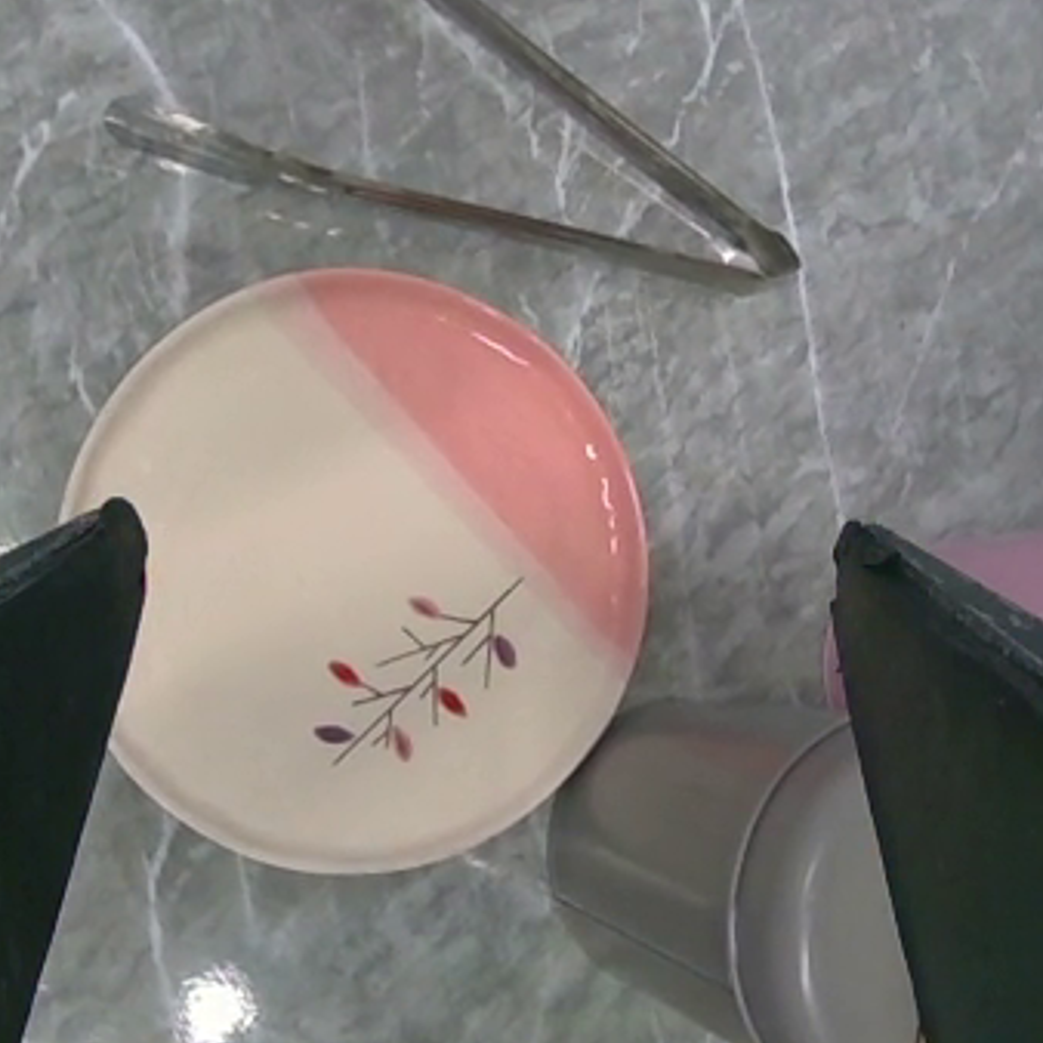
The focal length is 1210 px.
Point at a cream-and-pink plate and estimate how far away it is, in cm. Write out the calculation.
Pixel: (384, 492)
Opposite edges: (306, 273), (423, 863)
Apparent size = sqrt((423 - 306)^2 + (863 - 273)^2) = 601 px
True size ≈ 21.0 cm
Depth = focal length * true size / apparent size = 1210 * 21.0 / 601 = 42.3 cm
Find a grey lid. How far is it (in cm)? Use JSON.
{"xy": [816, 945], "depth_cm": 28.9}
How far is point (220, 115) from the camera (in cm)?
45.1
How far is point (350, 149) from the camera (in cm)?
46.6
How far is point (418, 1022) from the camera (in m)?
0.411
